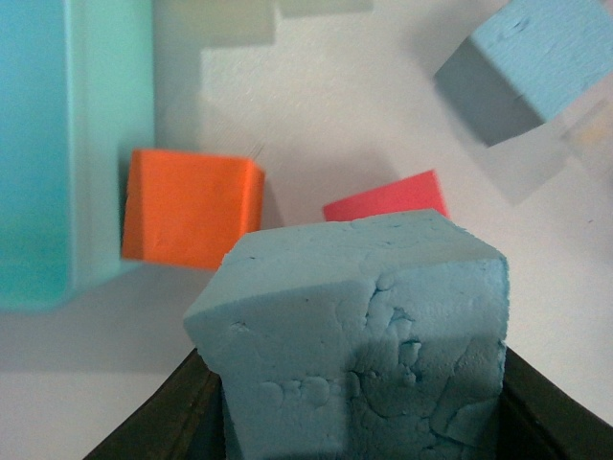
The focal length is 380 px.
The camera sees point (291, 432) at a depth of 7.2 centimetres.
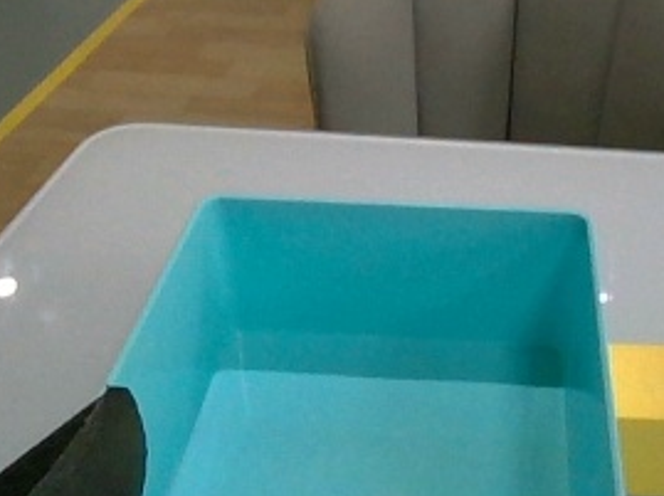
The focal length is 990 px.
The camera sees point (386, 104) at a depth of 100.2 centimetres.
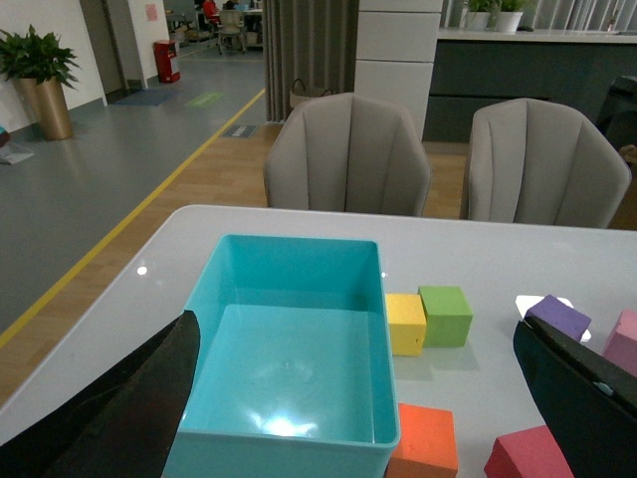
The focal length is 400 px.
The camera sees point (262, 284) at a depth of 65.4 centimetres.
